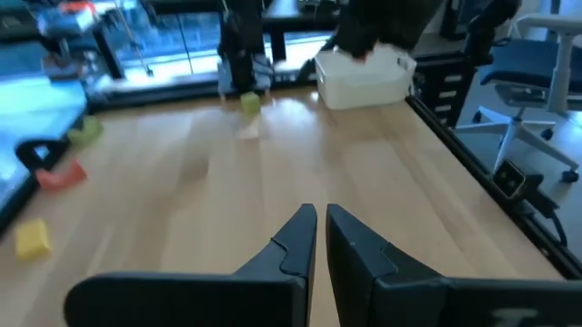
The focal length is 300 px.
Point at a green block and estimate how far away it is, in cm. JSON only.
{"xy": [249, 98], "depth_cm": 64.2}
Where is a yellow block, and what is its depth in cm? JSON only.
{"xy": [33, 248], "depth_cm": 38.9}
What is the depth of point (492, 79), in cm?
142.2
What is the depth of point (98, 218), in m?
0.443
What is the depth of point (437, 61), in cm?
75.7
